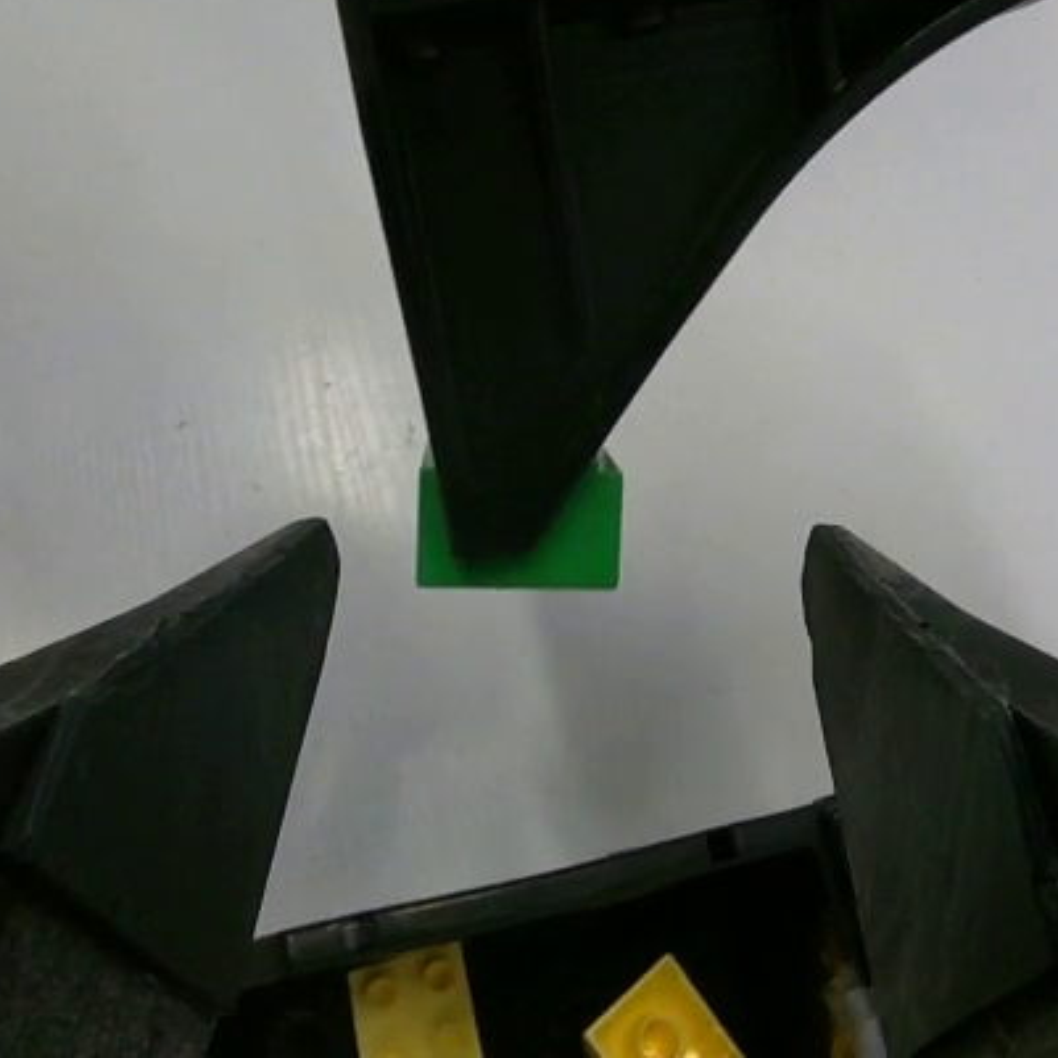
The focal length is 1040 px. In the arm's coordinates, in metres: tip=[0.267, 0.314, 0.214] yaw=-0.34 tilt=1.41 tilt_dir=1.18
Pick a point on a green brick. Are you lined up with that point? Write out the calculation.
Green brick: pixel (576, 558)
Spot straight below the gripper: (404, 790)
Error right in the picture ≈ 0.005 m
Error up in the picture ≈ 0.004 m
Picture right, in the arm's axes = (cos(yaw), sin(yaw)) = (cos(-0.34), sin(-0.34)) = (0.943, -0.333)
Picture up, in the arm's axes = (-sin(yaw), cos(yaw)) = (0.333, 0.943)
Move = error right × picture right + error up × picture up = 0.005 × (0.943, -0.333) + 0.004 × (0.333, 0.943) = (0.006, 0.002) m
Target = tip + move = (0.267, 0.314) + (0.006, 0.002) = (0.273, 0.316) m
Length of the move = √(0.006² + 0.002²) = 0.006 m
Lined up (within 0.02 m)? 0.006 < 0.02, so yes
